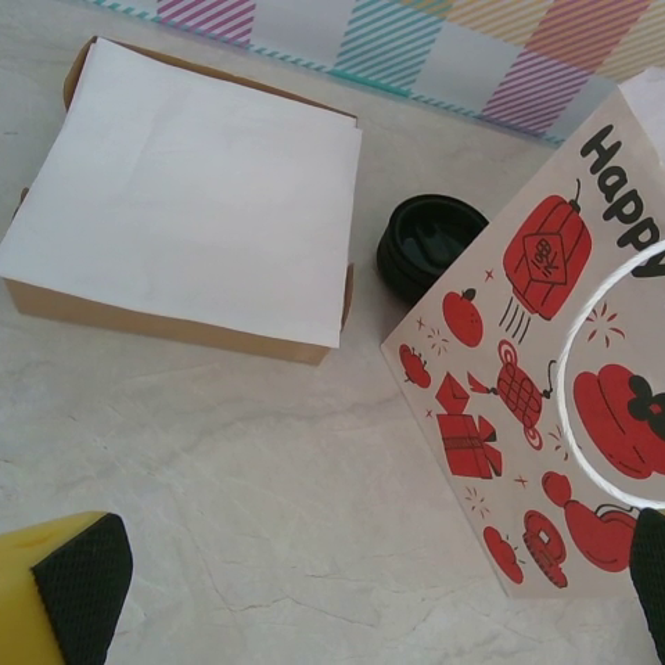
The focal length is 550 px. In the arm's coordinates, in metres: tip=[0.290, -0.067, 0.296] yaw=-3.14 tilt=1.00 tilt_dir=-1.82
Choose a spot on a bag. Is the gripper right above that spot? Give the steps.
Bag: at (595, 373)
Spot straight below the gripper: (210, 604)
Gap right in the image ≈ 0.142 m
Gap up in the image ≈ 0.092 m
Image right, in the arm's axes = (cos(yaw), sin(yaw)) = (cos(-3.14), sin(-3.14)) = (-1.000, -0.002)
Image up, in the arm's axes = (-sin(yaw), cos(yaw)) = (0.002, -1.000)
Move = gap right · image right + gap up · image up = 0.142 · (-1.000, -0.002) + 0.092 · (0.002, -1.000) = (-0.142, -0.092) m
Target = tip + move = (0.290, -0.067) + (-0.142, -0.092) = (0.148, -0.159) m
Length of the move = √((-0.142)² + (-0.092)²) = 0.169 m
Lined up (within 0.02 m)? 0.169 ≥ 0.02, so no
